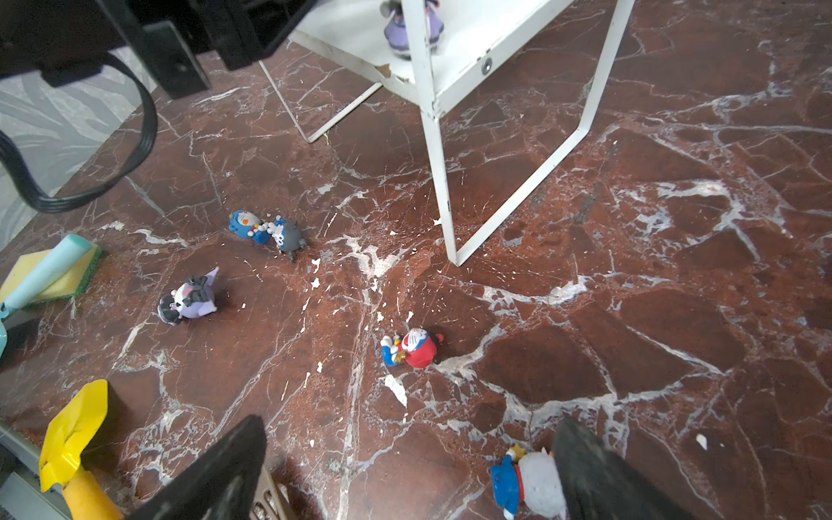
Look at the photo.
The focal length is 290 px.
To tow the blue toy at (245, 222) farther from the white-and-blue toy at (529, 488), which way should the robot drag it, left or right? Left
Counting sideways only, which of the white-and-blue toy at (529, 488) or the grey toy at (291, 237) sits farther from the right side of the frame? The grey toy
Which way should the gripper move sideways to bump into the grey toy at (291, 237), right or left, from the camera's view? Left
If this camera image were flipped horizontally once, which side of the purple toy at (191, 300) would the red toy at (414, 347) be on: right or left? Left
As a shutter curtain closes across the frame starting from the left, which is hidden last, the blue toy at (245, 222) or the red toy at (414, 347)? The red toy
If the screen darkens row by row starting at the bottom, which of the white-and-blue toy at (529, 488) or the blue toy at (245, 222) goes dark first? The white-and-blue toy
